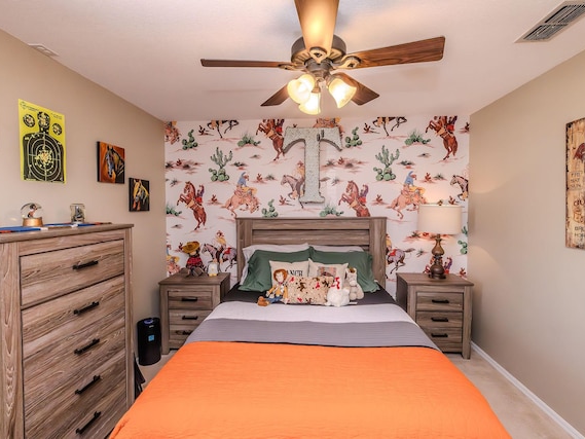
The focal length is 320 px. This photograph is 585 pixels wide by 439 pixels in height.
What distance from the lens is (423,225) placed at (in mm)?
3076

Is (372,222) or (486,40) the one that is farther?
(372,222)

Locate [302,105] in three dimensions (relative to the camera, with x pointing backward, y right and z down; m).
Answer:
(-1.67, 0.06, -0.60)

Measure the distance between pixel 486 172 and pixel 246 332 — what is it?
2655 millimetres

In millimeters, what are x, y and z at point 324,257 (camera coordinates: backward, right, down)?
(-3003, 306, 362)

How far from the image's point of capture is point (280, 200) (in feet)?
11.5

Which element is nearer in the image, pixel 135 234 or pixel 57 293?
pixel 57 293

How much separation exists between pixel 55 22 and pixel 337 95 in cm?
150

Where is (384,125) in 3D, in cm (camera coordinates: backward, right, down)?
(-339, 99, -101)

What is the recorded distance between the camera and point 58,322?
1.54m

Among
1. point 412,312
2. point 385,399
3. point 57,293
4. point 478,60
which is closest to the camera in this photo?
point 385,399

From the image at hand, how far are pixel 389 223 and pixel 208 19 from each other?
2.58 metres

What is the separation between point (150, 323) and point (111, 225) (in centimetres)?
142

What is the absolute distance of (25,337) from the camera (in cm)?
137

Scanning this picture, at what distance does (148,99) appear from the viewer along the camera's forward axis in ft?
9.23

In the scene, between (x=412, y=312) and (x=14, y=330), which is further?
(x=412, y=312)

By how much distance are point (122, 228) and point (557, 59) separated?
3005 millimetres

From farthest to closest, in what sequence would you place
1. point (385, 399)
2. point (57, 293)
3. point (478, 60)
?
point (478, 60) > point (57, 293) > point (385, 399)

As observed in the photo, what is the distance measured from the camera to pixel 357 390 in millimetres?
1336

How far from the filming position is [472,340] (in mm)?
3221

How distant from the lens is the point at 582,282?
1.94 metres

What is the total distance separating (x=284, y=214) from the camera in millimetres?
3515

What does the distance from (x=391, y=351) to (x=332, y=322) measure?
493 mm
